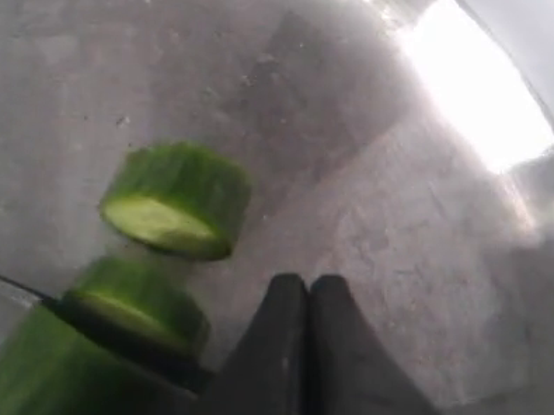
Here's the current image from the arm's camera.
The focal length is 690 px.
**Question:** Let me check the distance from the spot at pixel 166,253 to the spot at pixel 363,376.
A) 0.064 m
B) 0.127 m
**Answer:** A) 0.064 m

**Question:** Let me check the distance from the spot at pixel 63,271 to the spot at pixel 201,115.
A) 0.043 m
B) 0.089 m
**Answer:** A) 0.043 m

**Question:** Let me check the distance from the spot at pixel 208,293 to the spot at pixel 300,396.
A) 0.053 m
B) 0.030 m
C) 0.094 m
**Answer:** A) 0.053 m

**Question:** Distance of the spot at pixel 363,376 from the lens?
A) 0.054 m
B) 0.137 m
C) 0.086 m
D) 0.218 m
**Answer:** C) 0.086 m

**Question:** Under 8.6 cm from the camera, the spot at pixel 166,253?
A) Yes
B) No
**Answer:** B) No

